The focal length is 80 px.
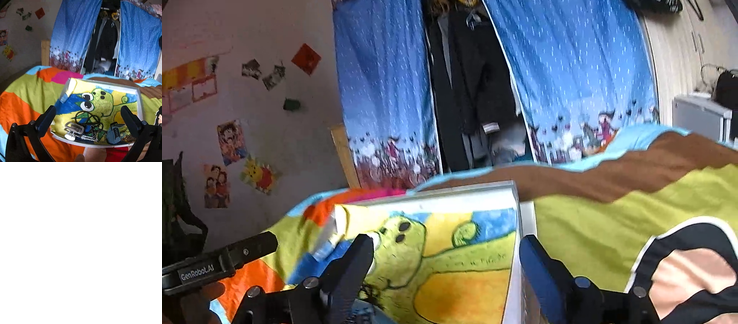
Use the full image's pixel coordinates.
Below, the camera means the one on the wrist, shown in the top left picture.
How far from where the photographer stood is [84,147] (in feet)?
0.63

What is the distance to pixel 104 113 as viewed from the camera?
269 mm

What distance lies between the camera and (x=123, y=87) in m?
0.32

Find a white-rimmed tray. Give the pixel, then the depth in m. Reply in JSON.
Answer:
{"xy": [140, 99], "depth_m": 0.267}

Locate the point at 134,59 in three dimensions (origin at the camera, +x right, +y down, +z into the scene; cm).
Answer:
(70.2, -29.9, 80.6)

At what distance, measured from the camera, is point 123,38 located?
2.378 ft

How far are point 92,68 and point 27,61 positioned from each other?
5.938 ft

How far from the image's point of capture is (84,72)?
1.14 meters

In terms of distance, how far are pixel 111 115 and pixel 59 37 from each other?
3.777 ft

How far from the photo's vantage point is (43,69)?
596 mm

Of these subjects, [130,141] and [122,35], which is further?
[122,35]

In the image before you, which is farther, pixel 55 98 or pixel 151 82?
pixel 151 82

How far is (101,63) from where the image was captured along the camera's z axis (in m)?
1.09

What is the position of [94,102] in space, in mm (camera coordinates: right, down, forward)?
(55, 90, 307)

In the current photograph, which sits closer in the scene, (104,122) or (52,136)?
(52,136)

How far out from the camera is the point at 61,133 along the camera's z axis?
8.51 inches

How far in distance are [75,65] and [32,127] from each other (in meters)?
1.04

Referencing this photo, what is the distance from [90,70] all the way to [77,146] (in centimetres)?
100.3
